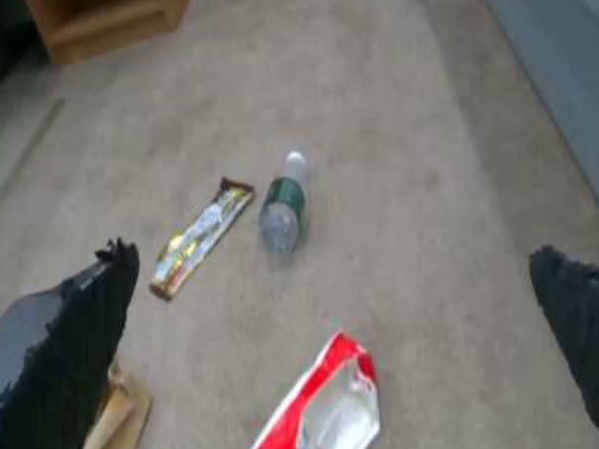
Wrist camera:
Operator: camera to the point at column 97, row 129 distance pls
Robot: The point at column 97, row 129 sits about 1147 mm away.
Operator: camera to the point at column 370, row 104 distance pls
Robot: The point at column 370, row 104 sits about 916 mm away.
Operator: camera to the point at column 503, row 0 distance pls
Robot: The point at column 503, row 0 sits about 900 mm away.
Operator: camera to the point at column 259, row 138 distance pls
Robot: The point at column 259, row 138 sits about 937 mm away.
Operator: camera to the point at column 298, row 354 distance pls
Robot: The point at column 298, row 354 sits about 587 mm away.
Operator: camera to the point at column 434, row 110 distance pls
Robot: The point at column 434, row 110 sits about 850 mm away.
